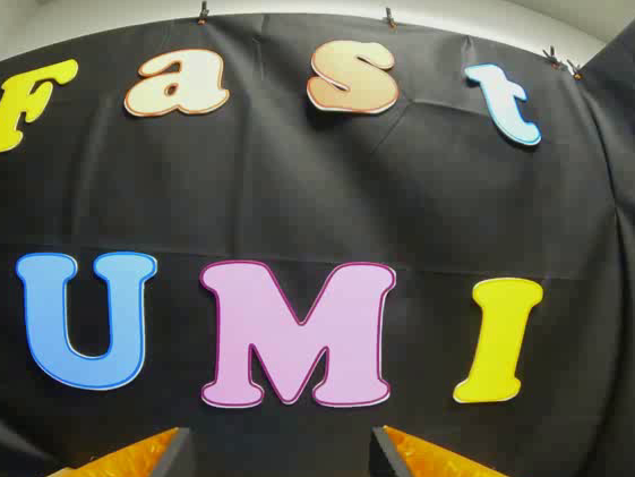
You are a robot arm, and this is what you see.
The straight-line distance between the surface at (x=307, y=134) and the surface at (x=104, y=57) is 568 mm.
The straight-line distance between the surface at (x=249, y=280) and the surface at (x=288, y=196) is 190 mm.
The straight-line distance between the surface at (x=145, y=193) and the surface at (x=393, y=88) is 601 mm.
The range from the camera to the surface at (x=393, y=88) is 774 mm.
The depth of the surface at (x=288, y=196) is 673 mm.
